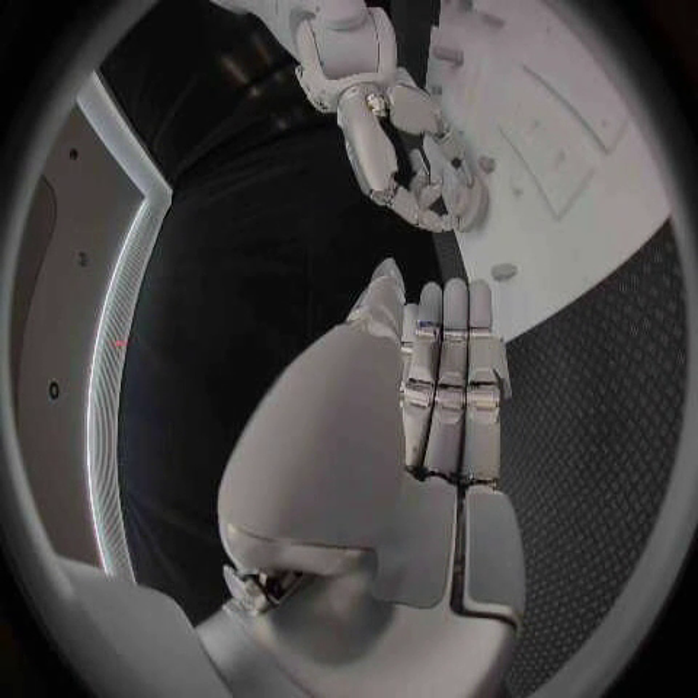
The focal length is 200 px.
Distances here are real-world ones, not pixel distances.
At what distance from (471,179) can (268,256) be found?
0.845 meters

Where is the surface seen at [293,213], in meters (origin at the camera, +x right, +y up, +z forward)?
(-0.292, 0.547, 0.866)

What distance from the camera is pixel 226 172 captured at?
3.403 ft

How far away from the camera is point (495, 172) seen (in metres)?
0.164

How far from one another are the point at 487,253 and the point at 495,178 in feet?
0.264

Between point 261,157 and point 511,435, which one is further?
point 261,157

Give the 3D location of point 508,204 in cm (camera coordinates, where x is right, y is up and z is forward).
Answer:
(17.6, 13.3, 15.9)

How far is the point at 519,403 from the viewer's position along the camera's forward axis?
183mm

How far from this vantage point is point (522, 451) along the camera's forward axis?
0.171 metres

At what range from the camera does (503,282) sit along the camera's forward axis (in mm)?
196

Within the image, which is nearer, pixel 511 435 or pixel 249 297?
pixel 511 435

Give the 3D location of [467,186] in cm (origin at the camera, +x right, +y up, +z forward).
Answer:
(16.1, 18.5, 21.4)

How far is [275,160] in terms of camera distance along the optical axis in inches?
38.64

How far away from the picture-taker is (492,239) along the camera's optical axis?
0.200 metres

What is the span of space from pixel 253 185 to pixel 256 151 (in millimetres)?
292

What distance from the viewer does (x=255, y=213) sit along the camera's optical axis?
912 millimetres

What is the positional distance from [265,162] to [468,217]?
134.3 centimetres

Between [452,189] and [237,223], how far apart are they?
109.9 centimetres

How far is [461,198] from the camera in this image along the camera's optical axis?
9.04 inches

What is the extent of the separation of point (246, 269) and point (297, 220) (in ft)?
0.996
